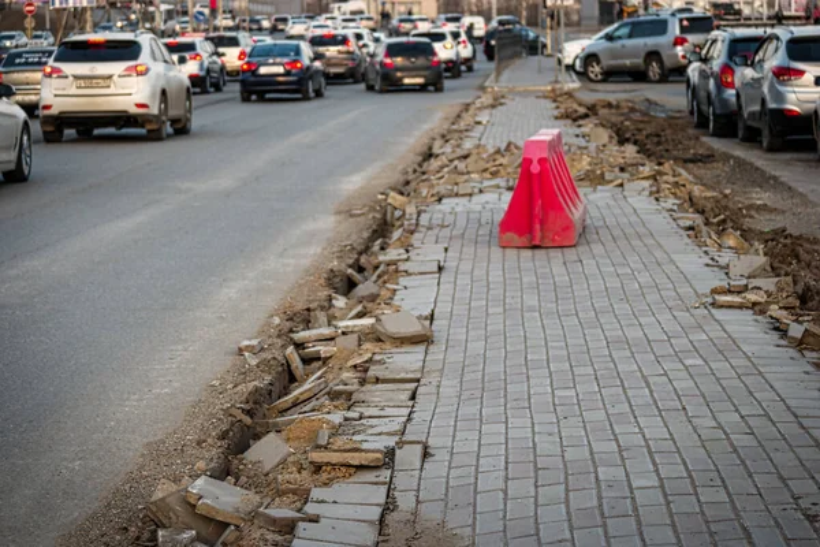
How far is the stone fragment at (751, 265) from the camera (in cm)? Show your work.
Endpoints: (728, 268), (770, 267)
Physical size ≈ 28.4 cm
Size in pixels = √((770 - 728)² + (268 - 267)²) = 42 px
Focal length ≈ 1970 px
Distance from the camera = focal length · physical size / size in pixels = 1970 · 28.4 / 42 = 1332.1 cm
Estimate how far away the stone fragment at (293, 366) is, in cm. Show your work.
Endpoints: (288, 346), (302, 382)
Physical size ≈ 21.4 cm
Size in pixels = √((302 - 288)² + (382 - 346)²) = 39 px
Distance from the camera = focal length · physical size / size in pixels = 1970 · 21.4 / 39 = 1081.0 cm
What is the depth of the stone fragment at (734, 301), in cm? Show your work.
Endpoints: (712, 302), (751, 303)
Physical size ≈ 23.2 cm
Size in pixels = √((751 - 712)² + (303 - 302)²) = 39 px
Distance from the camera = focal length · physical size / size in pixels = 1970 · 23.2 / 39 = 1171.9 cm
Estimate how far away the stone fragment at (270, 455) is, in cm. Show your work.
Endpoints: (247, 462), (281, 435)
Physical size ≈ 18.1 cm
Size in pixels = √((281 - 247)² + (462 - 435)²) = 43 px
Distance from the camera = focal length · physical size / size in pixels = 1970 · 18.1 / 43 = 829.2 cm
